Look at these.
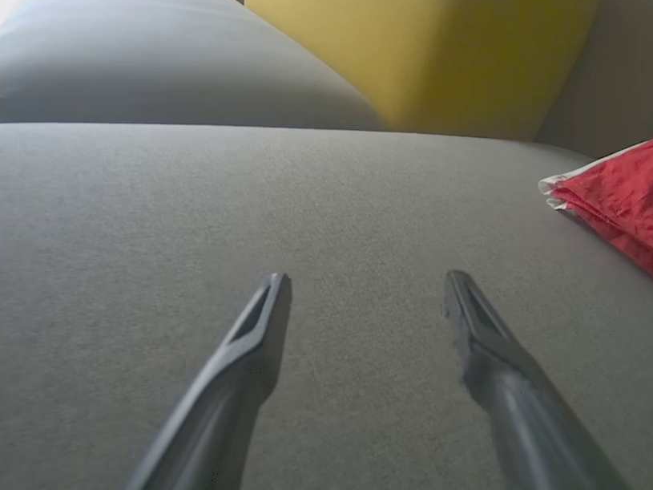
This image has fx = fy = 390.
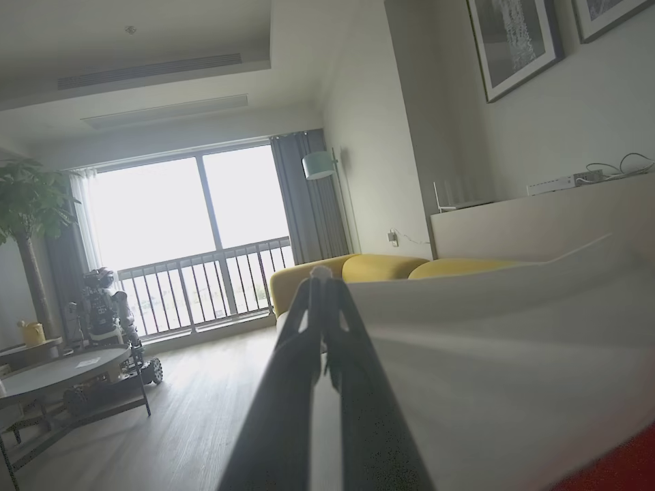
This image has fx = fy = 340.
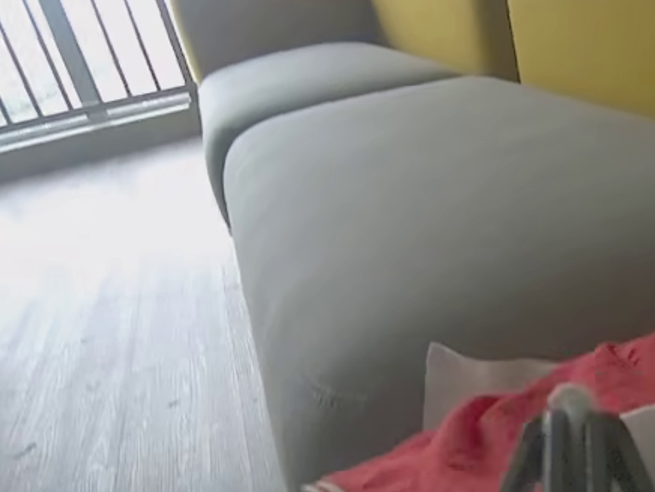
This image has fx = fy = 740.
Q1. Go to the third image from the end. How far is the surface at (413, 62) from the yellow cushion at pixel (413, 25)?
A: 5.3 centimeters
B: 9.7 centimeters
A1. A

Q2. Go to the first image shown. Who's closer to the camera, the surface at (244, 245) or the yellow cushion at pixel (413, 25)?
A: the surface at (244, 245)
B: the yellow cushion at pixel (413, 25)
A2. A

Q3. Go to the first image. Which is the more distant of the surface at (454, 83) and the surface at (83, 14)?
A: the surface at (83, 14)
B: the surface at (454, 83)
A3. A

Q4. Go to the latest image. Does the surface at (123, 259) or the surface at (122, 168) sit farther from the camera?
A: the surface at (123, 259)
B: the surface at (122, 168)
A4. B

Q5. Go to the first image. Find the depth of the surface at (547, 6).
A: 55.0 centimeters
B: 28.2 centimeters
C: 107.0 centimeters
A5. A

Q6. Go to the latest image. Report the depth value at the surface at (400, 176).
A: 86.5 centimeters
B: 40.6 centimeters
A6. A

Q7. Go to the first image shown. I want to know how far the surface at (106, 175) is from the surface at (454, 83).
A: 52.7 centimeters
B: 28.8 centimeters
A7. A

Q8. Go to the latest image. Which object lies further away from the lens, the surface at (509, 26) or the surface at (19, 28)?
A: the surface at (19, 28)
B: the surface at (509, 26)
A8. A

